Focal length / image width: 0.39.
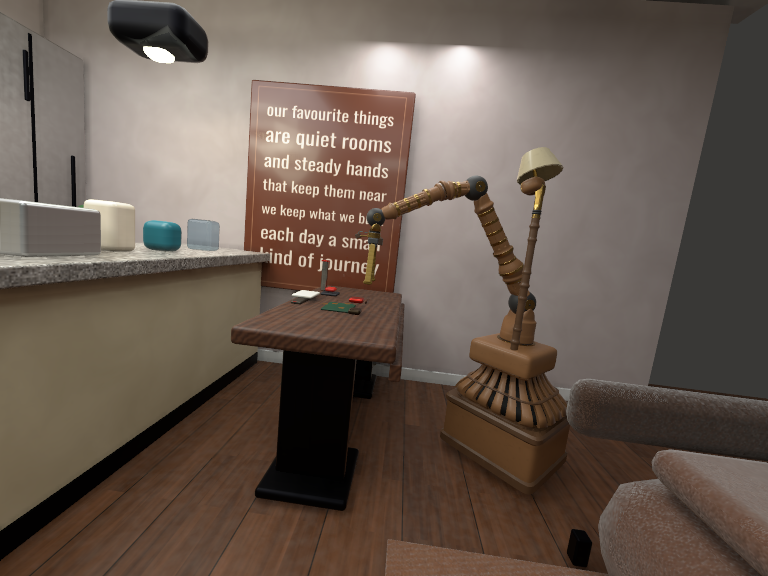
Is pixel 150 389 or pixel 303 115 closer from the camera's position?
pixel 150 389

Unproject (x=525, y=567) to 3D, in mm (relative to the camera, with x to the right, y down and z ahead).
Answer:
(543, 1072, 1228)

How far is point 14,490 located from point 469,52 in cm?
353.0

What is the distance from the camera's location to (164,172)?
9.315 feet

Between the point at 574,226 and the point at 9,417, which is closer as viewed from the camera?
the point at 9,417

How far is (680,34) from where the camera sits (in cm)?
242.3

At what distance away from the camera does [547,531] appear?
142.5 centimetres

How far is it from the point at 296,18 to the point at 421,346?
292.1 centimetres

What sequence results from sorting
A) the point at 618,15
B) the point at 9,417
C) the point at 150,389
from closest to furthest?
the point at 9,417, the point at 150,389, the point at 618,15

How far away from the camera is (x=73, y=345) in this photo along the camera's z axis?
1247 millimetres

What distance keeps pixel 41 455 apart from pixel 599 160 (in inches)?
145.09

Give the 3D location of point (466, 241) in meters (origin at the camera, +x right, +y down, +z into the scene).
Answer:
(0.703, -0.396, 2.729)

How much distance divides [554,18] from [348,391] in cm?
311.4

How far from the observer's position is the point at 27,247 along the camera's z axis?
114.6 centimetres

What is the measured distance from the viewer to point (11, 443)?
1.077 meters

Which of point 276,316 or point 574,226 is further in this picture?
point 574,226

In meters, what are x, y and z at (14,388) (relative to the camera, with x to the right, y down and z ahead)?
(-1.232, 0.335, 1.068)

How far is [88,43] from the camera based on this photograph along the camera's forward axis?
2.744 metres

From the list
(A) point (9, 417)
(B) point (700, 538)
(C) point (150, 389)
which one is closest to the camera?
(B) point (700, 538)

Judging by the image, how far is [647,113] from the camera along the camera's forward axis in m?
2.507

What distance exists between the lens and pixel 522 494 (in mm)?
1633

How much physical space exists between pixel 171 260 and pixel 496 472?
2.004m

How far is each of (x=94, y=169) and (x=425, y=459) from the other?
3.655 m
